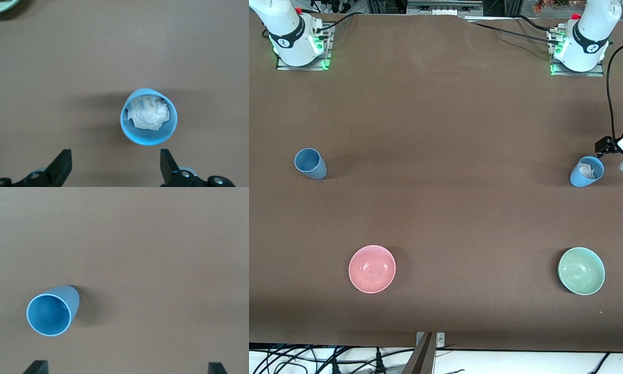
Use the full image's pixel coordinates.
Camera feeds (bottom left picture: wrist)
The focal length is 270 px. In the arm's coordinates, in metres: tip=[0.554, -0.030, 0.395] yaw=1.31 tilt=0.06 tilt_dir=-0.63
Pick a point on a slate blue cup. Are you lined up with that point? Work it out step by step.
Slate blue cup: pixel (50, 311)
Going straight down, the gripper lands at: (145, 266)
Offset right in the picture ≈ -0.185 m
Offset up in the picture ≈ -0.082 m
Picture right, in the arm's axes = (cos(yaw), sin(yaw)) = (cos(1.31), sin(1.31)) = (0.258, 0.966)
Picture up, in the arm's axes = (-sin(yaw), cos(yaw)) = (-0.966, 0.258)
Move = offset right × picture right + offset up × picture up = -0.185 × (0.258, 0.966) + (-0.082) × (-0.966, 0.258) = (0.031, -0.200) m
Goal = tip + move = (0.554, -0.030) + (0.031, -0.200) = (0.585, -0.230) m
Length of the move = √(0.031² + (-0.200)²) = 0.202 m
Lined up (within 0.02 m)? 0.202 ≥ 0.02, so no
